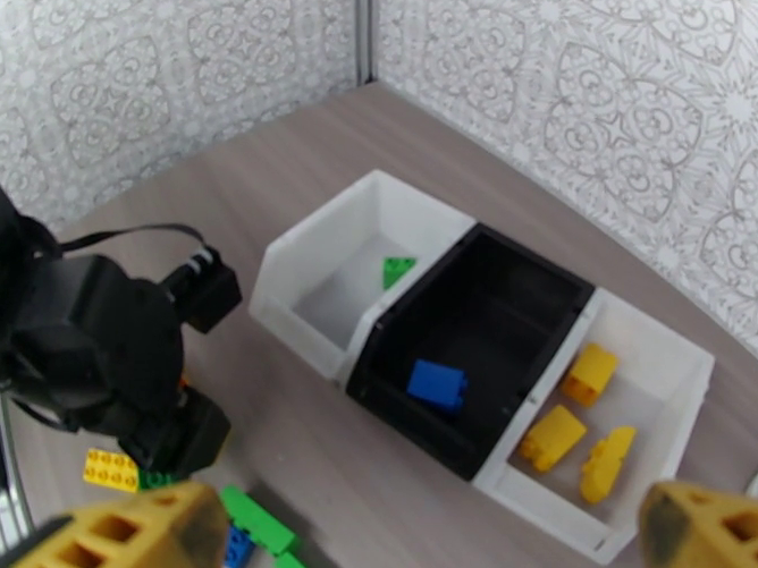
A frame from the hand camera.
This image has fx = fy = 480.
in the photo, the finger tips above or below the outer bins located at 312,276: below
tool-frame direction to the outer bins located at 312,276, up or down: down
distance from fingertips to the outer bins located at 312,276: 38.3 centimeters
